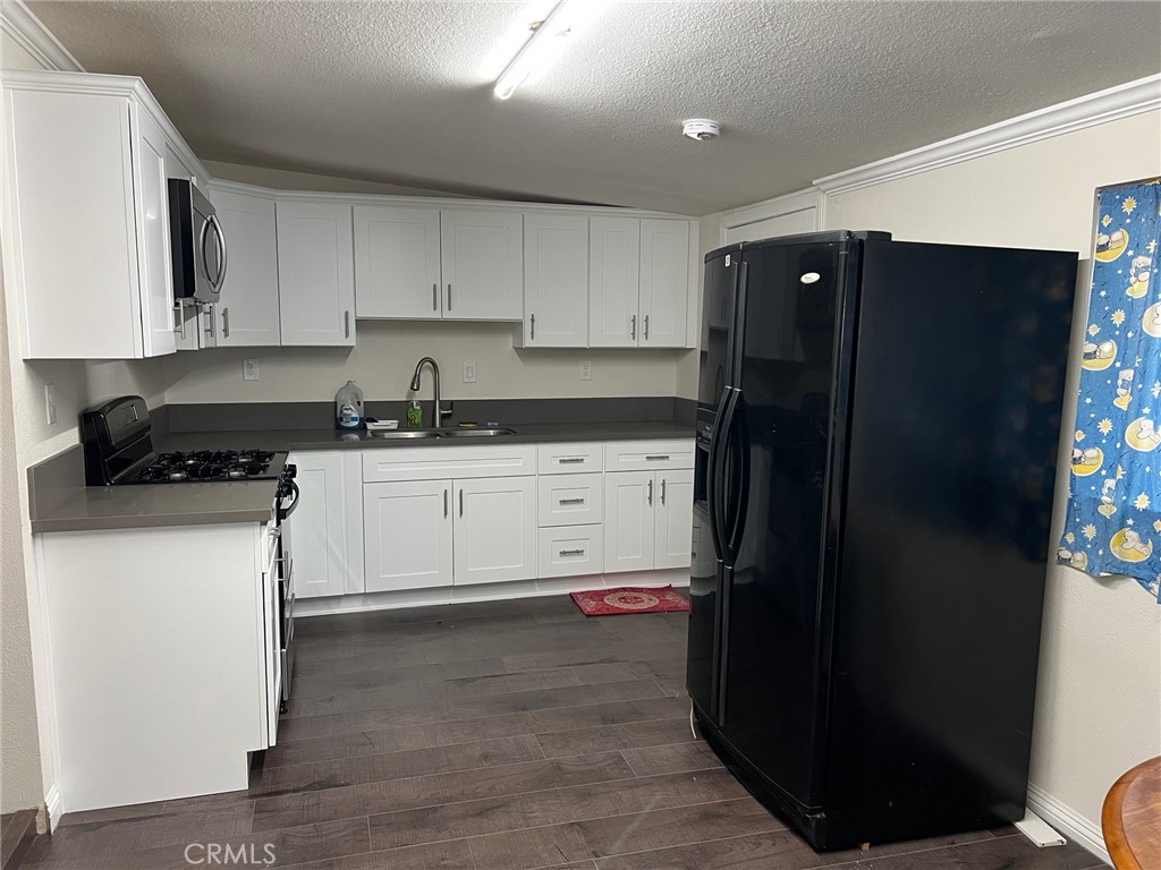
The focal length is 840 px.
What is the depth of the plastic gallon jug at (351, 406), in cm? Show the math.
Opposite edges: (347, 381), (351, 431)
Actual size ≈ 26.7 cm
Apparent size = √((351 - 347)² + (431 - 381)²) = 50 px
Distance from the camera = focal length × actual size / apparent size = 840 × 26.7 / 50 = 448.6 cm
